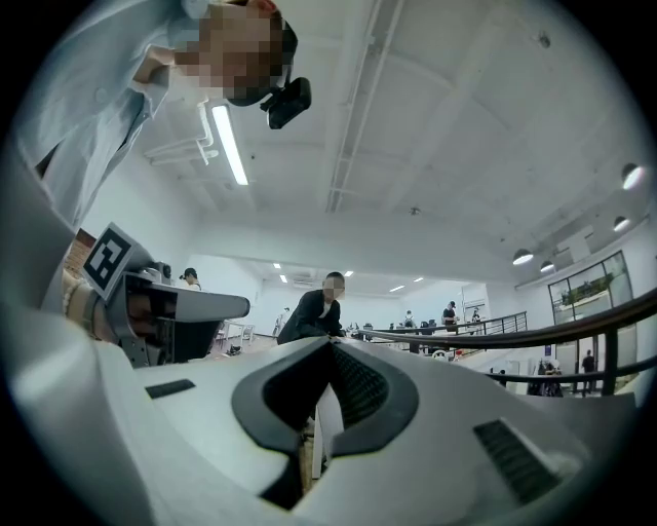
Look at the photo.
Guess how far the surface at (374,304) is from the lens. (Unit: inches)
Roughly 229.8 in from the viewpoint.
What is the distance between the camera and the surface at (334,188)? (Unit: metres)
The camera is 2.380 m from the surface at (334,188).
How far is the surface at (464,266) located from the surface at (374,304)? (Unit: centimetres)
It's about 343.9 cm.
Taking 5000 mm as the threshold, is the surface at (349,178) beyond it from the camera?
nope
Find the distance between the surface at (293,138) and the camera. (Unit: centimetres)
Close to 193.2 cm.
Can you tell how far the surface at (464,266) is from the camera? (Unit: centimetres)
Approximately 343.9 cm.
